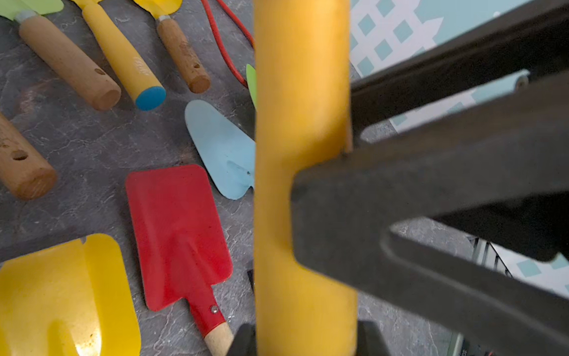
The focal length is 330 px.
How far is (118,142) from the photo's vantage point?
265mm

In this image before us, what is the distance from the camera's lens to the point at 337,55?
6.0 cm

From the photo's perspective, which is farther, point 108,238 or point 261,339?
point 108,238

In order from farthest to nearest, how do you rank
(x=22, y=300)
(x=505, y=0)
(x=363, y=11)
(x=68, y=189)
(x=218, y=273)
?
(x=363, y=11) > (x=505, y=0) > (x=218, y=273) > (x=68, y=189) > (x=22, y=300)

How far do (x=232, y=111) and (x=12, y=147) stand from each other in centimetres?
20.1

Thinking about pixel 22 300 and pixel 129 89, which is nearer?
pixel 22 300

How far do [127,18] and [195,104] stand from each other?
106 millimetres

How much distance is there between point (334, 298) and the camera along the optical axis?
6.9cm

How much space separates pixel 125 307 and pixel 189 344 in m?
0.054

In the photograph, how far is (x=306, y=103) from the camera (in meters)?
0.059

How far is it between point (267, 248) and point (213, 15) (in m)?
0.411

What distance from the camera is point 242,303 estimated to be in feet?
0.890

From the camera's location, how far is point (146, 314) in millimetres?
227

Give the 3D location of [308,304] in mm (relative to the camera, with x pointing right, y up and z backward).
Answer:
(5, -23, -68)

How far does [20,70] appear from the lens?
243 mm

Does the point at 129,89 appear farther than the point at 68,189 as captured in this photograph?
Yes

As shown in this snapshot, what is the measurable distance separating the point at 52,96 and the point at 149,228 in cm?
11.8

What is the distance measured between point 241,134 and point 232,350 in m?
0.270

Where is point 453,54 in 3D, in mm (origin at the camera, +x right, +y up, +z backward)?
(37, 25, -70)

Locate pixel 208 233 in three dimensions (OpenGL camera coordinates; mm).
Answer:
(-59, -40, -271)

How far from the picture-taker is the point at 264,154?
0.215ft

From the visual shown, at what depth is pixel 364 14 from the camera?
65.9 centimetres

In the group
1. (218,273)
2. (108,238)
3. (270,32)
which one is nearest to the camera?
(270,32)
